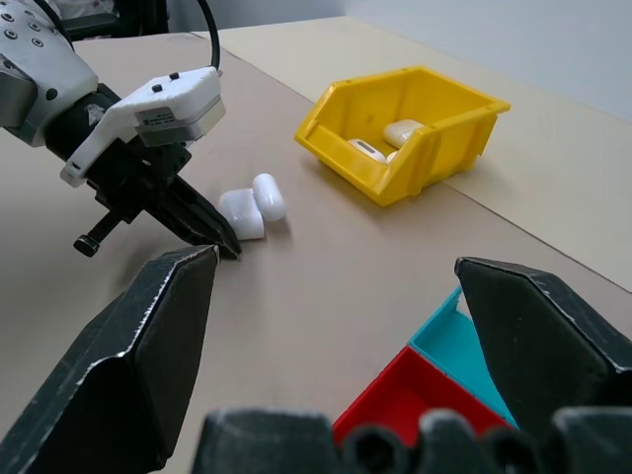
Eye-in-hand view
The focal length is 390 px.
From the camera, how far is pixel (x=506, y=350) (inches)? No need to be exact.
3
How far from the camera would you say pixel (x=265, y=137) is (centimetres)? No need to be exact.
44
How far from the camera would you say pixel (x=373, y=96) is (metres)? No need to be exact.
0.41
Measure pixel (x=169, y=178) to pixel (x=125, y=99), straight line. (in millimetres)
56
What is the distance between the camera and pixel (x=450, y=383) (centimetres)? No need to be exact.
19
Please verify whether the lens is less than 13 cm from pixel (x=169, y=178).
nope
